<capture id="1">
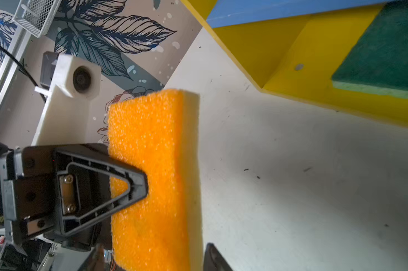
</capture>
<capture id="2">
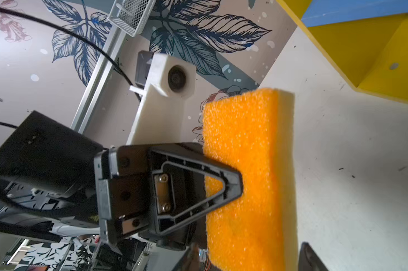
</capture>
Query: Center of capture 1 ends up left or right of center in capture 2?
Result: Right.
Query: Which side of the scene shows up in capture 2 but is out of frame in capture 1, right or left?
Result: Left.
